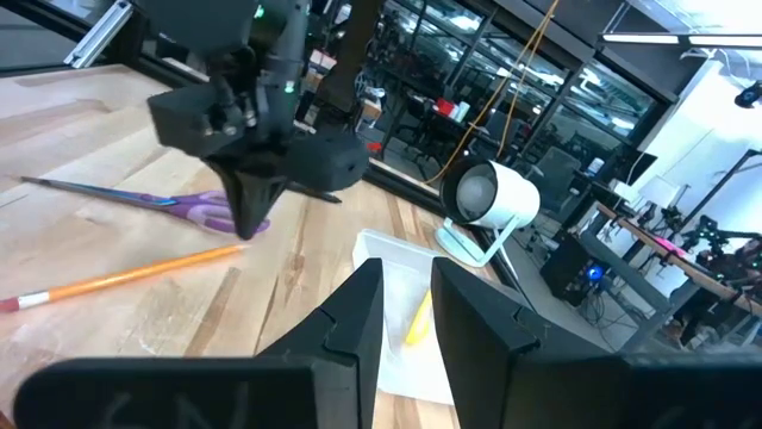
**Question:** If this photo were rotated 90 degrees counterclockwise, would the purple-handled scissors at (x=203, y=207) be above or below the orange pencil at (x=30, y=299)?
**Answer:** above

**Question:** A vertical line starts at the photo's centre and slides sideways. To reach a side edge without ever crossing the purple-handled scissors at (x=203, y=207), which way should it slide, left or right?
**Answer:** right

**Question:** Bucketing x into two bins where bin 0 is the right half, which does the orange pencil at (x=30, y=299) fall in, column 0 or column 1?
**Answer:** column 1

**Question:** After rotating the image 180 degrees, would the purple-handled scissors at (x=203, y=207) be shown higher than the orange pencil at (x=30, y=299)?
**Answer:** no

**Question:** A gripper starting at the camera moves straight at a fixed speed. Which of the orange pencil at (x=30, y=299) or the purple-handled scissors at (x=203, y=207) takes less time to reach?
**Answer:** the orange pencil

